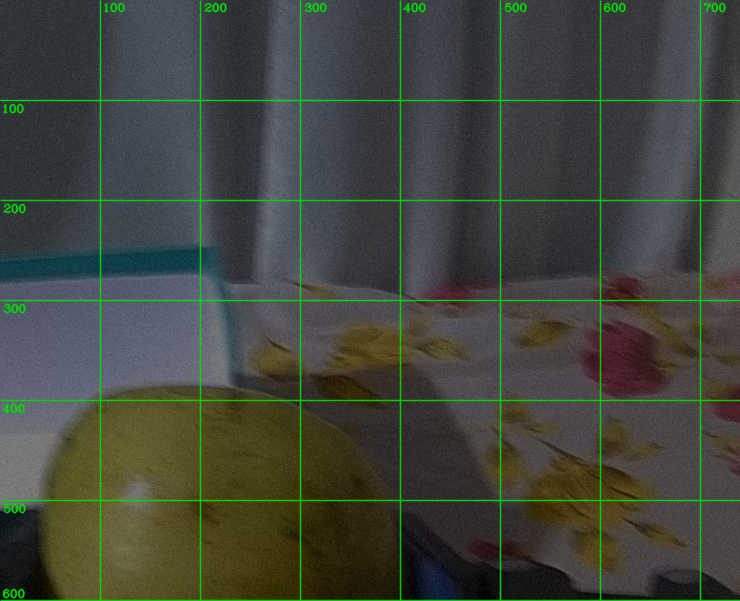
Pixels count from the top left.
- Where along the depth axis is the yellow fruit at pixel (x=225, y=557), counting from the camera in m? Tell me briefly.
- Roughly 0.096 metres.
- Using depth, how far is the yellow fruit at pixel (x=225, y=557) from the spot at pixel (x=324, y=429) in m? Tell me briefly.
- Around 0.027 metres.
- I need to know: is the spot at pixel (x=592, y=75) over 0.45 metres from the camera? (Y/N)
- Y
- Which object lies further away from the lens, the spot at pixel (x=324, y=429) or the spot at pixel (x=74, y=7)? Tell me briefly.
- The spot at pixel (x=74, y=7) sits farther back.
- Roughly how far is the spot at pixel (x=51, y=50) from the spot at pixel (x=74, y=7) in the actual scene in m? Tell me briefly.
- Roughly 0.033 metres.
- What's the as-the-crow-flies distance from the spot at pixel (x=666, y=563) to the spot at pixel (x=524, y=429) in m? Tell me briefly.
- I'd say 0.127 metres.
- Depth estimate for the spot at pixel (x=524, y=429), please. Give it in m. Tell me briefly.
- 0.453 metres.
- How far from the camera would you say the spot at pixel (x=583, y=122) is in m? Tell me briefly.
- It's roughly 0.637 metres from the lens.
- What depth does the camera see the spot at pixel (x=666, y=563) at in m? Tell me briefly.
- 0.351 metres, roughly.
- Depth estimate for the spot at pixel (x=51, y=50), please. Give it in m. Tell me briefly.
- Its depth is about 0.475 metres.
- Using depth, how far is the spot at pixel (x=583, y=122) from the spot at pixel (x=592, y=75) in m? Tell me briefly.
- It's about 0.041 metres.
